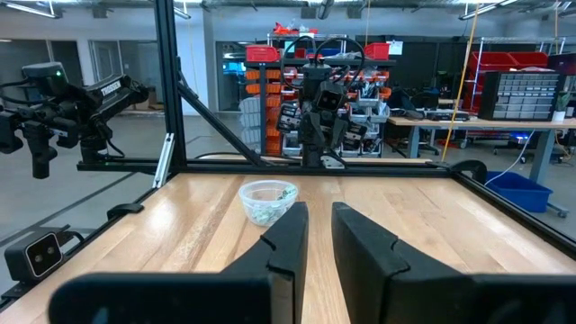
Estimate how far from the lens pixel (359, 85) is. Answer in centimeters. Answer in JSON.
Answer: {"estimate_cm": 217.4}
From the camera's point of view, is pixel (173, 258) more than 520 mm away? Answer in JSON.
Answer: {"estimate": false}
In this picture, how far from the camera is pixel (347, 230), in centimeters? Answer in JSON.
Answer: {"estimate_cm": 8.2}
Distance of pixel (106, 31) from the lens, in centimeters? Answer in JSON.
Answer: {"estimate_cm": 481.0}
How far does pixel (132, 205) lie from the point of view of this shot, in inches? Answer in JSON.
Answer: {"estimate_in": 22.1}
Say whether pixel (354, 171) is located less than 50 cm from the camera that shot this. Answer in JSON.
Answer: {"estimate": false}
